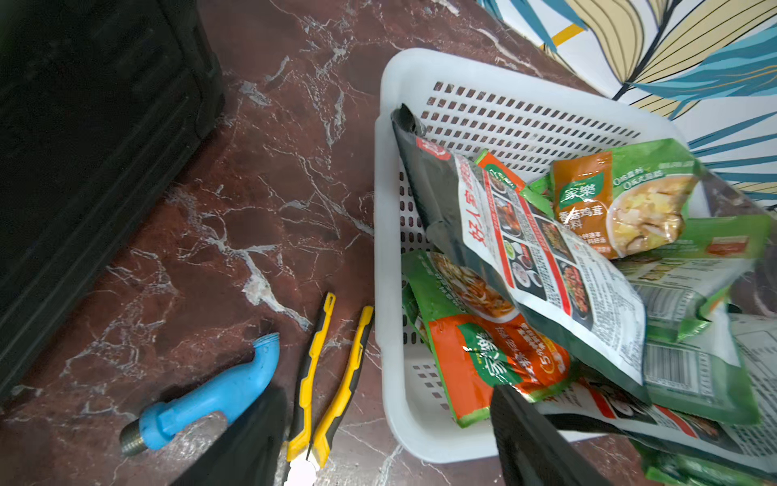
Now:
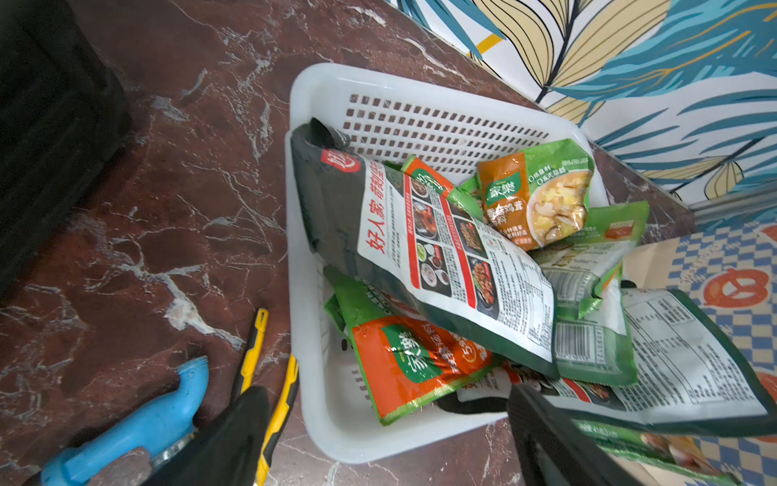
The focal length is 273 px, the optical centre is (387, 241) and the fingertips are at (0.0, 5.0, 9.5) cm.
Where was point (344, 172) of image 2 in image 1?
[439, 160]
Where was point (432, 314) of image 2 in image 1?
[528, 316]
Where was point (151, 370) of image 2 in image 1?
[229, 340]
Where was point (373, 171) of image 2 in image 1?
[460, 161]
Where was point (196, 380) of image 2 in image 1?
[269, 355]
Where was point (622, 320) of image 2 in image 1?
[733, 350]
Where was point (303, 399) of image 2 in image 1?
[385, 388]
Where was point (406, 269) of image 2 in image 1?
[500, 265]
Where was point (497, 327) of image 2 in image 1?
[590, 339]
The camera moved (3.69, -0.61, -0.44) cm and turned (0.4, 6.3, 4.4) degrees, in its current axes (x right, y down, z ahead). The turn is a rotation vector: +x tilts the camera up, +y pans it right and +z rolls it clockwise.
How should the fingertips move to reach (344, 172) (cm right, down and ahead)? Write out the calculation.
Match in image 1: (439, 160)
Lens distortion: small
Corrected for the turn = (439, 160) rotated by (-0.4, -6.3, -4.4) degrees = (402, 161)
Disparity in x = 402 - 344 = 58 px
Pixels from centre = 402 - 387 = 15 px
Depth = (focal length * move right - pixels from centre * move ahead) / disparity = (273 * 3.69 - 15 * (-0.44)) / 58 = (1007.37 - (-6.6)) / 58 = 1013.97 / 58 = 17.5 cm
Right of the camera: about -2.8 cm
Down from the camera: about -4.2 cm
From the fingertips = (right, down, depth) - fingertips = (-2.8, -4.2, 17.5) - (0.0, 5.0, 9.5) = (-2.8, -9.2, 8.0) cm
Would closing now pinch that exact spot? no
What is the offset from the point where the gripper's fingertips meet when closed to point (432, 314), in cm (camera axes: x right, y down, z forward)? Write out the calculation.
Match in image 1: (528, 316)
Lens distortion: small
Corrected for the turn = (528, 316) rotated by (-0.4, -6.3, -4.4) degrees = (497, 305)
Disparity in x = 497 - 432 = 65 px
Pixels from centre = 497 - 387 = 110 px
Depth = (focal length * move right - pixels from centre * move ahead) / disparity = (273 * 3.69 - 110 * (-0.44)) / 65 = (1007.37 - (-48.4)) / 65 = 1055.77 / 65 = 16.2 cm
Right of the camera: about 2.6 cm
Down from the camera: about 4.0 cm
From the fingertips = (right, down, depth) - fingertips = (2.6, 4.0, 16.2) - (0.0, 5.0, 9.5) = (2.6, -1.0, 6.7) cm
Would closing now pinch that exact spot? no
